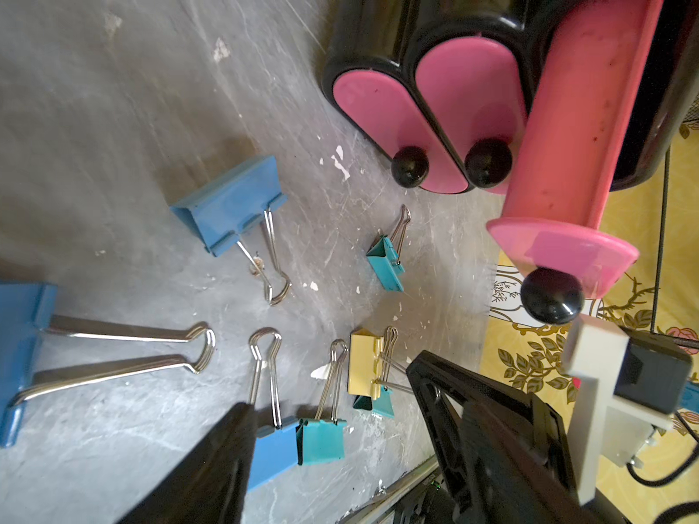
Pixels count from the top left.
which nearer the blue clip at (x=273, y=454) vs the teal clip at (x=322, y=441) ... the blue clip
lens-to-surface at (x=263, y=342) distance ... 18cm
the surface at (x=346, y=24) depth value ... 17cm
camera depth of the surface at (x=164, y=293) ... 14cm
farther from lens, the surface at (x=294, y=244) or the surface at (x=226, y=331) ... the surface at (x=294, y=244)
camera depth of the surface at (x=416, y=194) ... 32cm
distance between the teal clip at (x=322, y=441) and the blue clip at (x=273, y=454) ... 5cm
